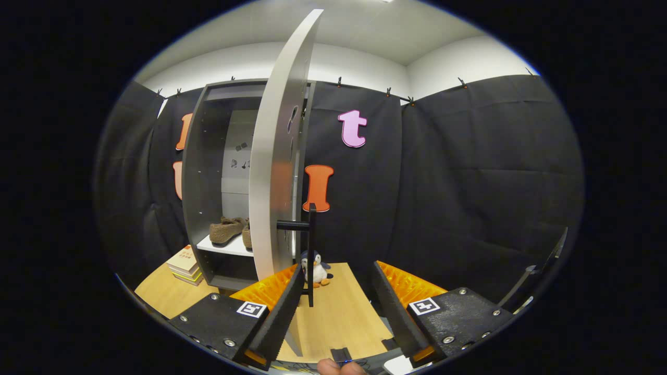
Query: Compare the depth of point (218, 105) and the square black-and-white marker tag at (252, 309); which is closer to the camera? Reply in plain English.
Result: Looks like the square black-and-white marker tag at (252, 309).
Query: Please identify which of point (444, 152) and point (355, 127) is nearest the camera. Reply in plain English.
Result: Point (444, 152), it seems.
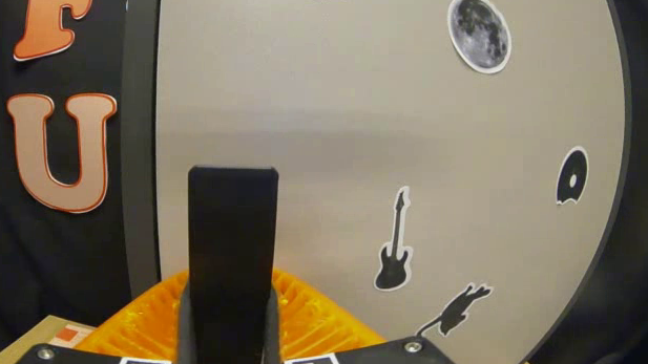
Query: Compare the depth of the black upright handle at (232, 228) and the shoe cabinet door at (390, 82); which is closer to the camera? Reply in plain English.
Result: Looks like the black upright handle.
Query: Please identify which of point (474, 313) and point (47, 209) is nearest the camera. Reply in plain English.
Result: Point (474, 313), it seems.
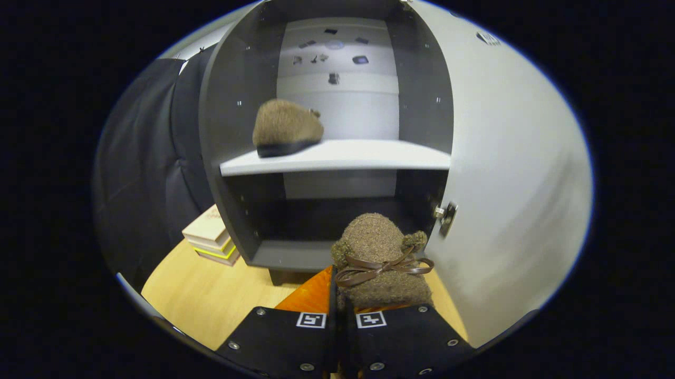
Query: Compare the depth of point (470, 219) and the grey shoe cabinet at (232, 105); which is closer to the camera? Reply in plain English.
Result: Looks like point (470, 219).
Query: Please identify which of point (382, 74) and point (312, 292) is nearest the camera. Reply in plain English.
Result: Point (312, 292), it seems.
